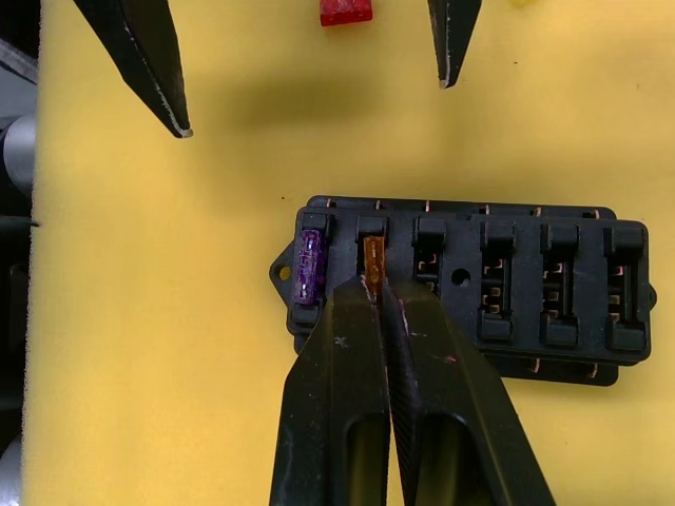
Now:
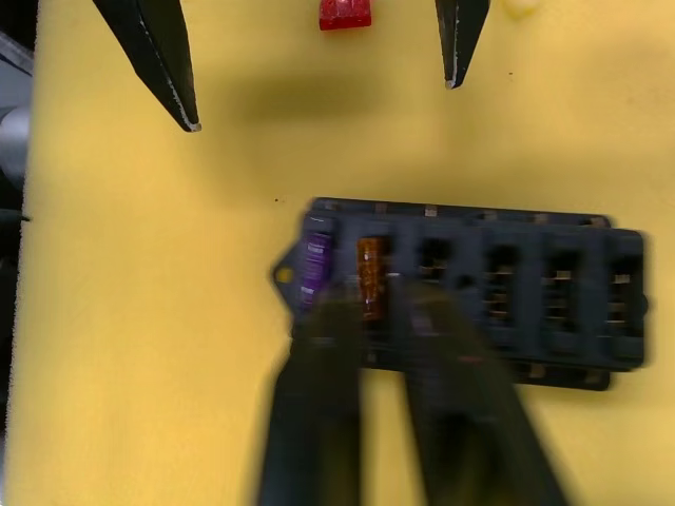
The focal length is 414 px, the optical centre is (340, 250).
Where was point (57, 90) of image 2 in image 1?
[61, 97]
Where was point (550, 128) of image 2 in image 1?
[551, 121]
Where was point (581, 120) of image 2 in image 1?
[583, 113]
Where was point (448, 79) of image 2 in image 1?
[442, 78]
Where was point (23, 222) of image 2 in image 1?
[33, 228]
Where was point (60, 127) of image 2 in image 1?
[65, 134]
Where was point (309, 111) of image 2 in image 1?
[309, 111]
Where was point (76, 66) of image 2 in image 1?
[78, 74]
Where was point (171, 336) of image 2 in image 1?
[178, 338]
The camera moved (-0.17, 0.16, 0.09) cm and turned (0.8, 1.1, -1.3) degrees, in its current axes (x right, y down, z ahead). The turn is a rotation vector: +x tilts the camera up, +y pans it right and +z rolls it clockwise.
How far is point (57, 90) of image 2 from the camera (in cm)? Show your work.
In image 1: (61, 97)
Lens distortion: small
Without the rotation = (61, 97) rotated by (-0.8, -1.1, 1.3) degrees = (54, 95)
Disparity in y = 95 - 90 = 5 px, too small to triangulate
Depth by eye ≈ 14.9 cm
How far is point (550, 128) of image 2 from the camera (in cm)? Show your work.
In image 1: (551, 121)
Lens distortion: small
Without the rotation = (551, 121) rotated by (-0.8, -1.1, 1.3) degrees = (543, 133)
Disparity in x = 543 - 550 = -7 px, too small to triangulate
Depth by eye ≈ 13.0 cm
